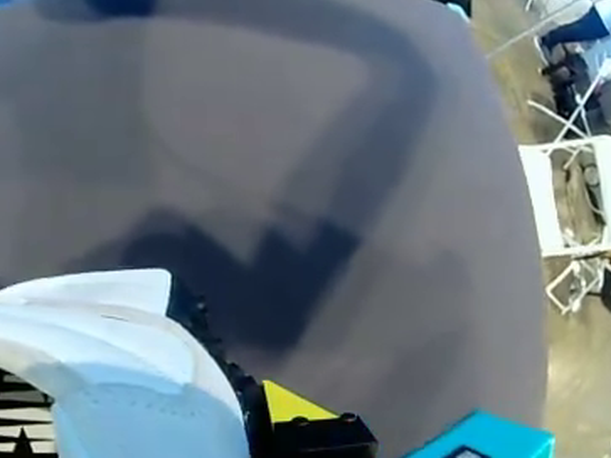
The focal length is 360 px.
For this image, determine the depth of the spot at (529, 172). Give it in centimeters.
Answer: 112.0 centimeters
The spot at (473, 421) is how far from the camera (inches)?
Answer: 15.9 inches
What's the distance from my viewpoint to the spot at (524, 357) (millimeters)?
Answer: 491 millimeters
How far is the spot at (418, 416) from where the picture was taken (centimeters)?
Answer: 38.5 centimeters
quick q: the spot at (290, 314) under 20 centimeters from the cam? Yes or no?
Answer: no
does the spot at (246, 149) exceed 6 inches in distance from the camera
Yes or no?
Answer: yes
